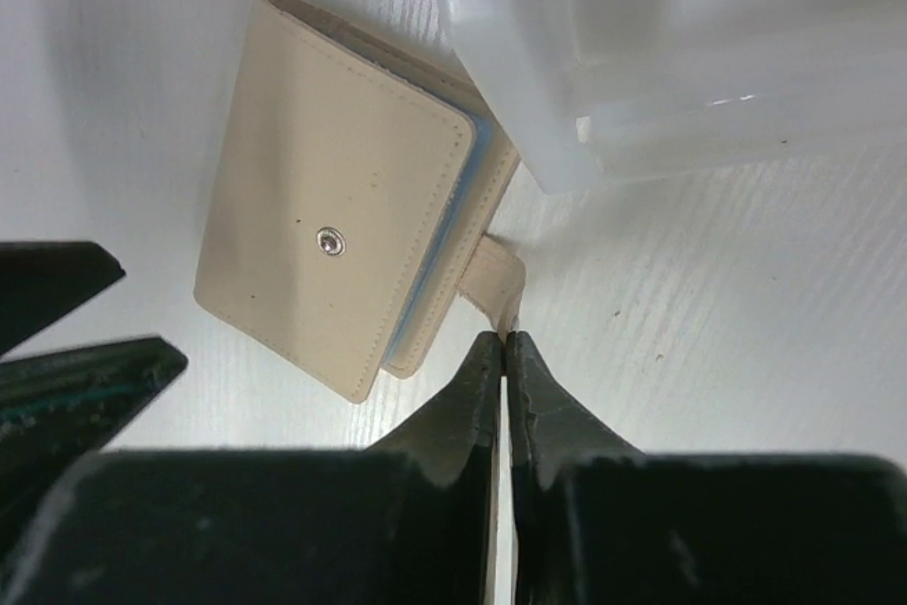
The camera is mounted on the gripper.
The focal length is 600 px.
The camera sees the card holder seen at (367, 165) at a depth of 16 centimetres.
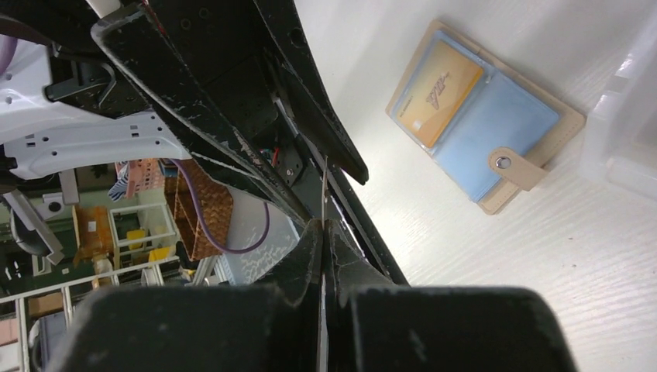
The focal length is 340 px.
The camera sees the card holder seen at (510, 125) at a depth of 27 centimetres.
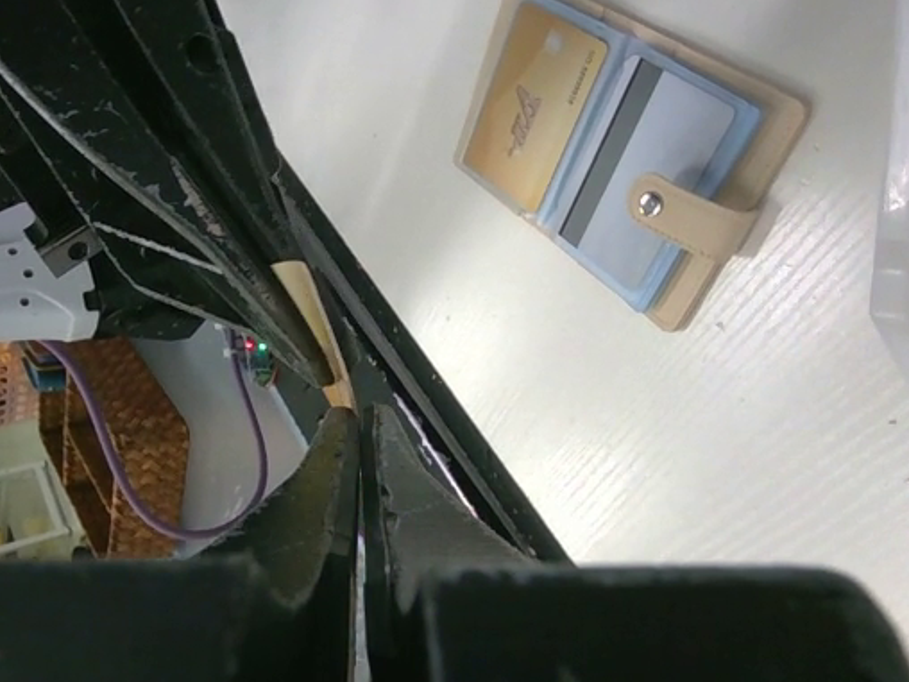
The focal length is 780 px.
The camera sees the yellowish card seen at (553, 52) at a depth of 35 centimetres.
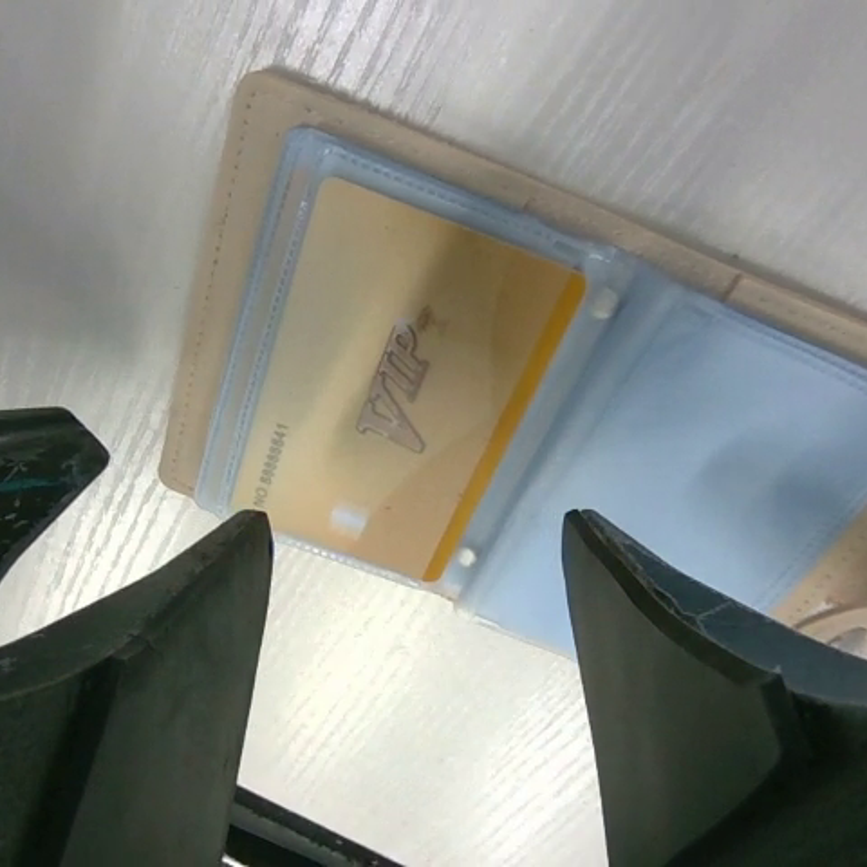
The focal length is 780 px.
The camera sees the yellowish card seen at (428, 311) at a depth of 16 centimetres.
